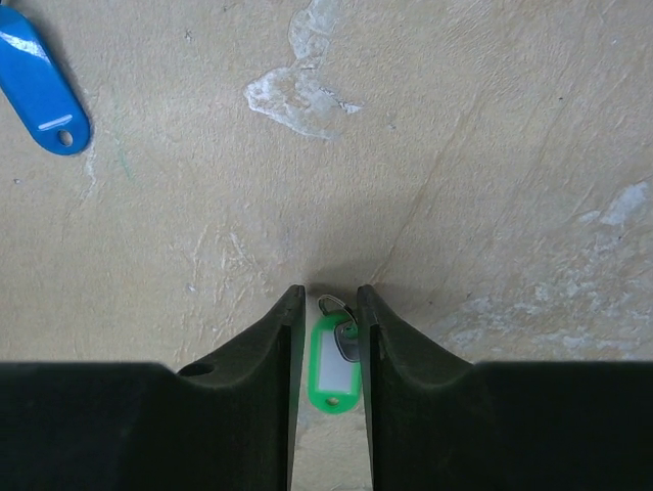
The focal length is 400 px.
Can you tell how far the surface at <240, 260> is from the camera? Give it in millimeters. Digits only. 157
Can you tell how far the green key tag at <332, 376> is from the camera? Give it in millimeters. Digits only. 166
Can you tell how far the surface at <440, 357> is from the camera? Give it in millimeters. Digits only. 80
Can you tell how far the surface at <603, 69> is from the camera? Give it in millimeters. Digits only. 116
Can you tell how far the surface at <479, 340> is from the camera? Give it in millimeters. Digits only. 153
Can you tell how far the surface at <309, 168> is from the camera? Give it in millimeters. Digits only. 140
